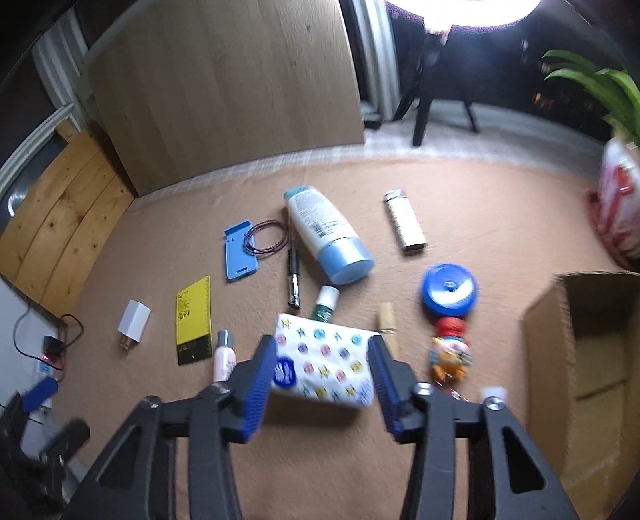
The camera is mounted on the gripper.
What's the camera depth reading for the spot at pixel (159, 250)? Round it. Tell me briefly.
It's roughly 32 cm from the lens.
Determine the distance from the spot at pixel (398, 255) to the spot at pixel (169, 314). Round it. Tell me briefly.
Approximately 26 cm.
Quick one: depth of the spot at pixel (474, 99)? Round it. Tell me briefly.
I'd estimate 33 cm.
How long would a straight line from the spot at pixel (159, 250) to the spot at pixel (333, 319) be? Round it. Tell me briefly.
Around 30 cm, point to point.
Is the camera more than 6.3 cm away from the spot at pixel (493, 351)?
Yep.
